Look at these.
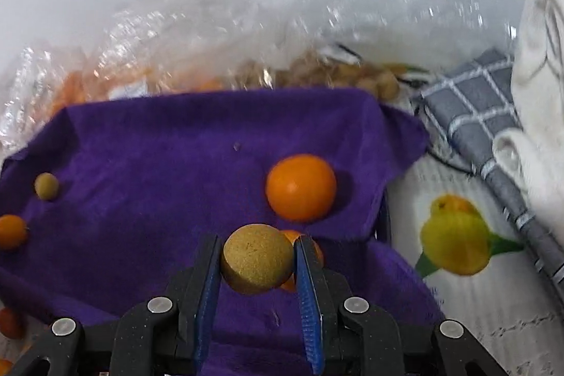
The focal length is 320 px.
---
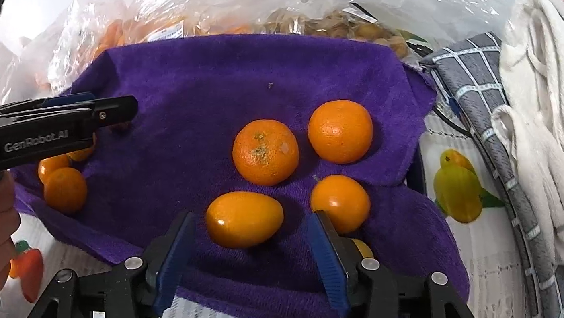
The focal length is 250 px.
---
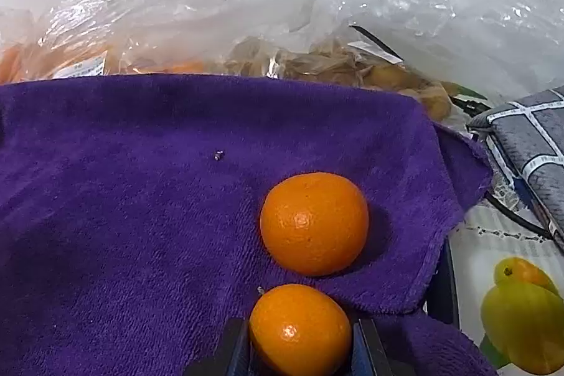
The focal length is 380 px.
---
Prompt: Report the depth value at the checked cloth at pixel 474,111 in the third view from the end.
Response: 7.8in

